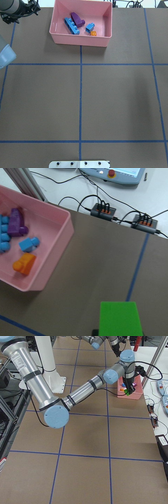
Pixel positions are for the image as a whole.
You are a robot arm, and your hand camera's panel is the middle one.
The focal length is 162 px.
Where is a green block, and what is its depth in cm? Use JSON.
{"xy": [118, 318], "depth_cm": 13.2}
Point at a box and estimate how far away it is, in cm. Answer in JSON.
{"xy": [50, 257], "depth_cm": 45.1}
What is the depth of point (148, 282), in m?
0.49
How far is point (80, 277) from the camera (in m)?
0.50
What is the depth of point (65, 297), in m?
0.48
